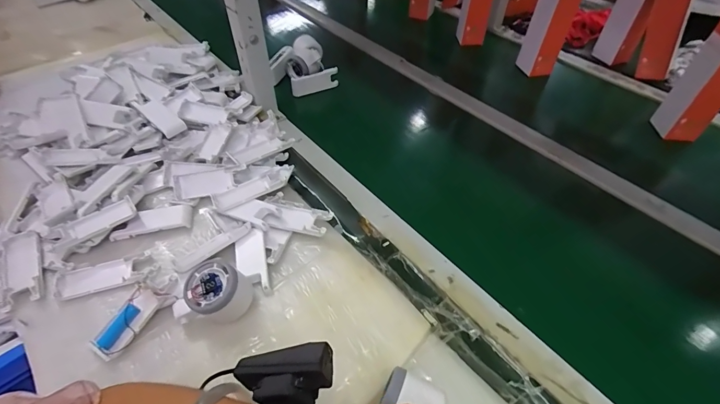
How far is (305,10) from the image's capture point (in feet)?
3.53

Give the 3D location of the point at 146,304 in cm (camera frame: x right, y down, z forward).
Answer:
(-24.2, 11.5, 41.3)

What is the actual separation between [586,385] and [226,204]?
19.13 inches

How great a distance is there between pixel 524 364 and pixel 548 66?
0.69 m

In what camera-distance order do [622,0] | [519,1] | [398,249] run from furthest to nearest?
[519,1], [622,0], [398,249]

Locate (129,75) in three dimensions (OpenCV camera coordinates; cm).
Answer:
(-42.8, -23.5, 67.7)

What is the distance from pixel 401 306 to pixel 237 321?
190 millimetres

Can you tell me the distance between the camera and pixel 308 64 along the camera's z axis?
0.77 metres

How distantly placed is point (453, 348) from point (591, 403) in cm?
14.4

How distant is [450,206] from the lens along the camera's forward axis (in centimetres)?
81.3

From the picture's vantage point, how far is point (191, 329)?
16.17 inches

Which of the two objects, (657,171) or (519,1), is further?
(519,1)

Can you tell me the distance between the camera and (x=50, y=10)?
41.21 inches

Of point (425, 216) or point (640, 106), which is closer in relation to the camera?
point (425, 216)

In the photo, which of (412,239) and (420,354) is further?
(412,239)

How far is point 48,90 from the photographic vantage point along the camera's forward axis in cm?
66.7

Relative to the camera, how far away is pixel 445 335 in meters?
0.42

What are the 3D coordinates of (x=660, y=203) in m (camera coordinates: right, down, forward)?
(0.468, 0.003, 0.574)

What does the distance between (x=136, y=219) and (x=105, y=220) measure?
0.03 meters

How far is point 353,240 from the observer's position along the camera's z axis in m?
0.51

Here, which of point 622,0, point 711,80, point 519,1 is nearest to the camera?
point 711,80

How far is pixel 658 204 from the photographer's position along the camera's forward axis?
0.57 m

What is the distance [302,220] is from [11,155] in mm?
496
